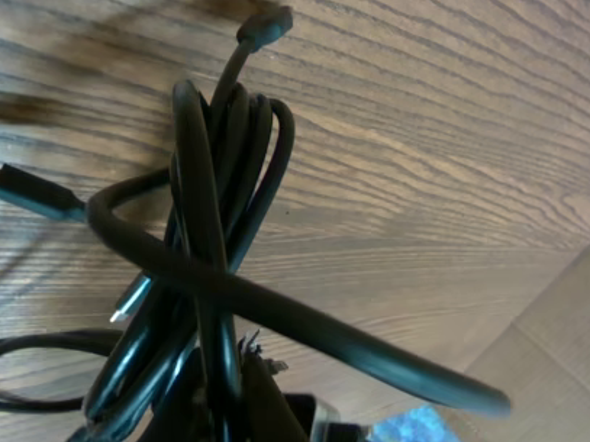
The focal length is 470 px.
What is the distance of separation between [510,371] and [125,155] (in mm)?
799

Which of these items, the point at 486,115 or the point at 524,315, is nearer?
the point at 486,115

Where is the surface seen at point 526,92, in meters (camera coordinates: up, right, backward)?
(0.087, 0.154, -0.334)

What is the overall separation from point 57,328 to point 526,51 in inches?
12.16

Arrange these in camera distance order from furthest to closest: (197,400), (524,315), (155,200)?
(524,315)
(155,200)
(197,400)

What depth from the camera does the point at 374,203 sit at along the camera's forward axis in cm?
31.3

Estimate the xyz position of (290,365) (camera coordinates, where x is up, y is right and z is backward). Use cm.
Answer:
(-12.5, -0.5, -41.5)

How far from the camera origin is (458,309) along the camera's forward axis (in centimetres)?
58.3

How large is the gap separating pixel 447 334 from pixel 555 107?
341mm

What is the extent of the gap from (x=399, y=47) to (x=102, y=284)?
183 millimetres

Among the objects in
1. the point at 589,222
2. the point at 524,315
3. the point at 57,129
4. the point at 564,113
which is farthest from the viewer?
the point at 524,315

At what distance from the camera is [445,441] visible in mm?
888

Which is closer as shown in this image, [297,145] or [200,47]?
[200,47]

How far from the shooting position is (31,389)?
236mm

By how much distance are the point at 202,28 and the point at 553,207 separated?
0.476 metres

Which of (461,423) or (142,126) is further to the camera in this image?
(461,423)

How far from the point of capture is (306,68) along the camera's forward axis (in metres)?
0.206

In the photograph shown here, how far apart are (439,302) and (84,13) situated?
1.546 feet

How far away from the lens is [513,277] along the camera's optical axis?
626 mm

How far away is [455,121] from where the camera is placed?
30.4 centimetres

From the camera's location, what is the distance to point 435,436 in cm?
90.2

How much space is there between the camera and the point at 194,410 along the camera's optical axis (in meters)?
0.067

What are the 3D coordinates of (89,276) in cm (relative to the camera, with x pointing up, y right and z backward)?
(-2.6, -9.5, -20.9)
